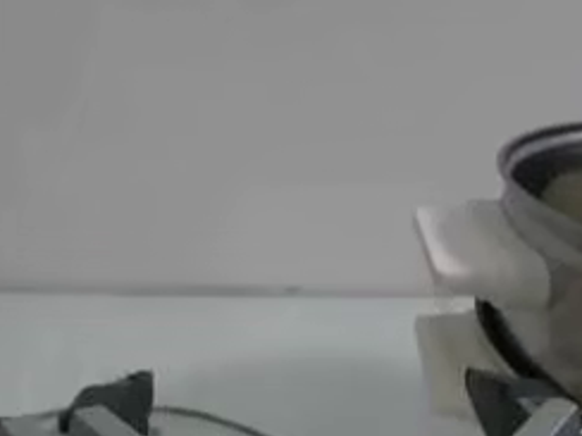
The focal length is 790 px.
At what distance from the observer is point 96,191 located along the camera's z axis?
2.262ft

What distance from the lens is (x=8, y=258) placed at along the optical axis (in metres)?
0.70

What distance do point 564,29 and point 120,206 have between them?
1.357 ft

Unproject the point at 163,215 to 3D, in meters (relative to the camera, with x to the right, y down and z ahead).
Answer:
(-0.115, -0.002, 0.702)

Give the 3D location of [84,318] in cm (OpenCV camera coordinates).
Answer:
(-17.7, 8.5, 66.7)

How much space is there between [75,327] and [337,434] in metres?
0.25

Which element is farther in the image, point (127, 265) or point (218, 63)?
point (127, 265)

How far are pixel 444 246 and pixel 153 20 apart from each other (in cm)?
39.6

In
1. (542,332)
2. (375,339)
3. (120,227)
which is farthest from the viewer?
(120,227)

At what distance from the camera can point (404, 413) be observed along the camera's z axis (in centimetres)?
55.9

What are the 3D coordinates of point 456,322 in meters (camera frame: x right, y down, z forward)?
(0.080, 0.051, 0.384)

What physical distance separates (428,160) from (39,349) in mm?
366

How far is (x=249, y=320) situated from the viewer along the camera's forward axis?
0.68m

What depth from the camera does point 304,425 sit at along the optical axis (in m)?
0.54

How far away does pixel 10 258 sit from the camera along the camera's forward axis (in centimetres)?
70.5

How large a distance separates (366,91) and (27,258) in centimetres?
33.9

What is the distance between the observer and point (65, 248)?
2.317 feet

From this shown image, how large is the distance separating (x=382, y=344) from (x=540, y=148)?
0.28 meters

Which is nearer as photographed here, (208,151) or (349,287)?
(208,151)

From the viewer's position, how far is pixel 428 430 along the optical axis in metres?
0.54

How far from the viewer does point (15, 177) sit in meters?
0.68

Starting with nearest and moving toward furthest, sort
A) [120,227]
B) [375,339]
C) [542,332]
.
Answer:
[542,332]
[375,339]
[120,227]

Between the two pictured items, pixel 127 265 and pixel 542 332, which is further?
pixel 127 265
